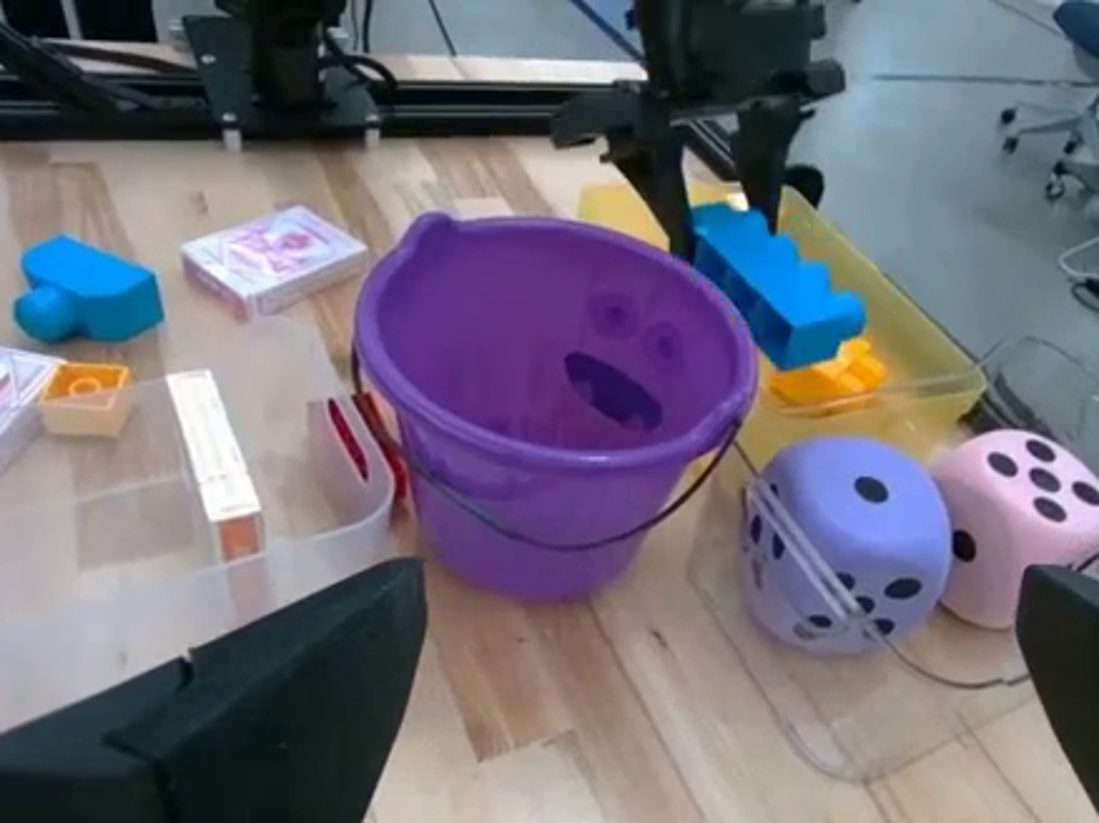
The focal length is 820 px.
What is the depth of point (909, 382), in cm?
55.5
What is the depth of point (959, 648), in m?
0.439
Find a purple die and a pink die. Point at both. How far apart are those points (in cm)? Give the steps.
Purple die: pixel (854, 490), depth: about 38.1 cm
Pink die: pixel (1032, 505), depth: about 40.6 cm
Offset across the image: about 9.6 cm
Depth offset = 40.6 - 38.1 = 2.5 cm
Distance = sqrt(offset across the image^2 + depth offset^2) = sqrt(9.6^2 + 2.5^2) = 9.9 cm
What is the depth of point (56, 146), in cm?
58.5
